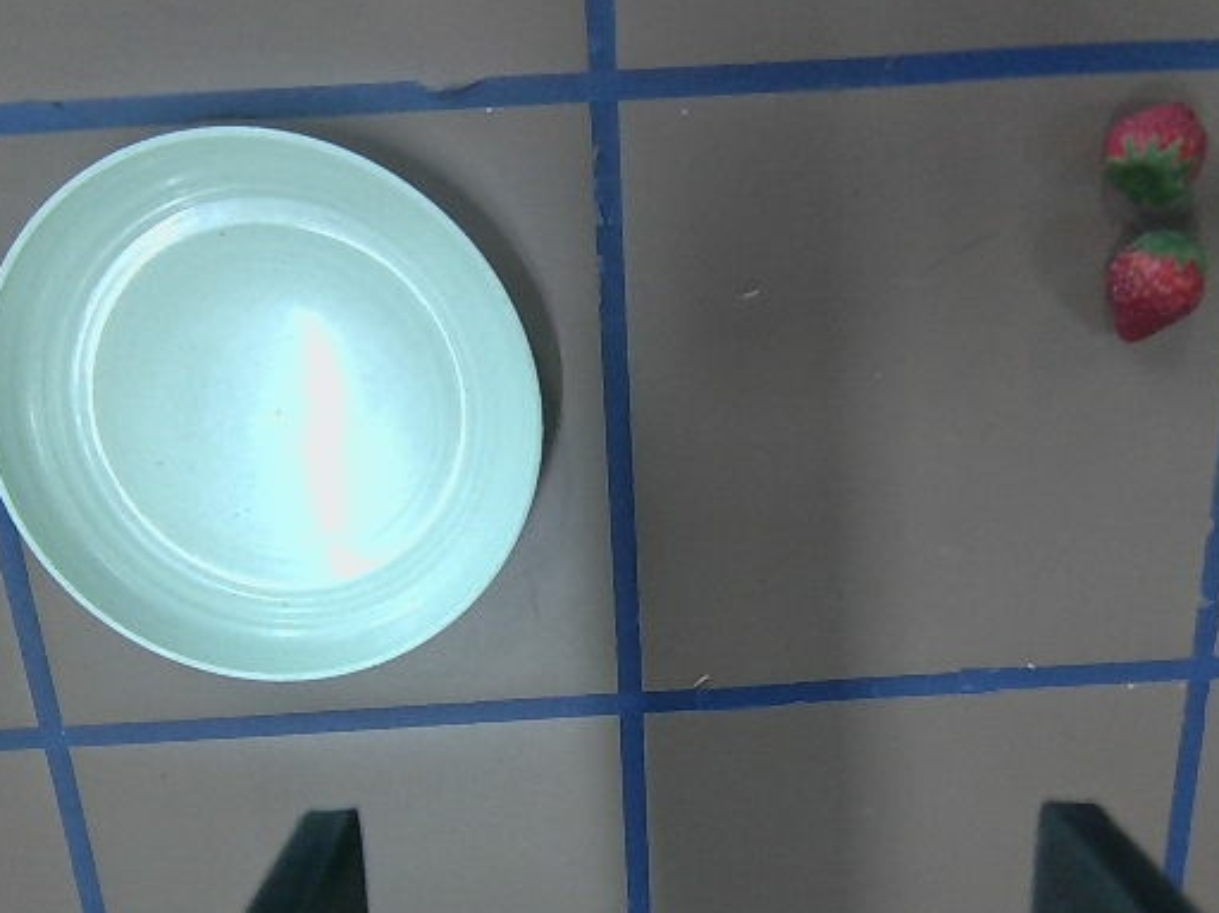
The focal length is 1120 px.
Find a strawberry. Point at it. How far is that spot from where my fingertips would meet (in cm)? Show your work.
Where the fingertips would meet: pixel (698, 828), depth ≈ 15.9 cm
Strawberry: pixel (1158, 272), depth ≈ 38.6 cm
Forward = object depth − fingertip depth = 38.6 − 15.9 = 22.7 cm
Right of the fingertips ≈ 17.6 cm
Down from the fingertips ≈ -13.7 cm
Straight-line distance = √(forward² + right² + down²) = √(22.7² + 17.6² + (-13.7)²) = 31.8 cm
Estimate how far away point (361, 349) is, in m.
0.405
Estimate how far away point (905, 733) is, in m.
0.469
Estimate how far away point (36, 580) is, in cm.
43.5
